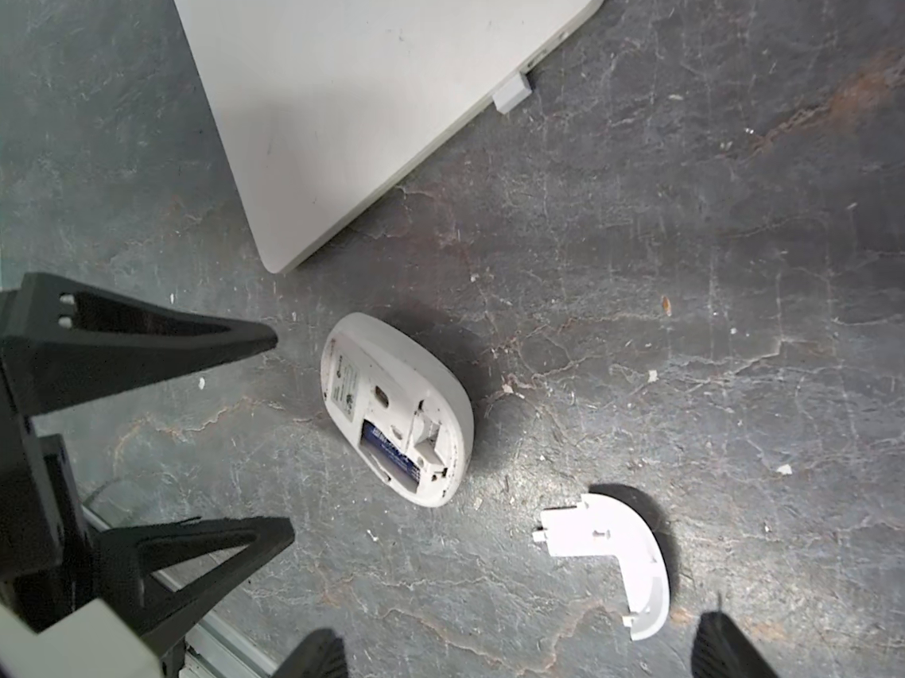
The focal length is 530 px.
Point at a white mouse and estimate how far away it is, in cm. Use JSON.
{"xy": [397, 404], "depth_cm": 23.8}
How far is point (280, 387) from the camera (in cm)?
31.5
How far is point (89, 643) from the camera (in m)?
0.12
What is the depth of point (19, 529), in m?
0.16
